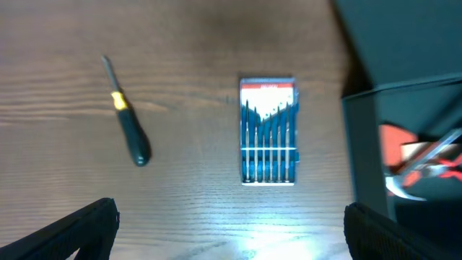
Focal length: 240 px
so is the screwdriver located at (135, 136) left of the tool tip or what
Yes
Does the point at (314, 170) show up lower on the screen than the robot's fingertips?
No
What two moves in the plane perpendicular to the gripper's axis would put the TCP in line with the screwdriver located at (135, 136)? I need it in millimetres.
Left: 122 mm / down: 64 mm
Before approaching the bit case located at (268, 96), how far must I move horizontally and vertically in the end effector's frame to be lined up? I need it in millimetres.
Right: 46 mm / down: 20 mm
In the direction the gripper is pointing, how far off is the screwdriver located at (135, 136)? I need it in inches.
7.4 in
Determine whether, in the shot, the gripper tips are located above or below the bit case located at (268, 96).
Below
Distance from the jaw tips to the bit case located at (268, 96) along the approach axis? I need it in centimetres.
21.5 cm
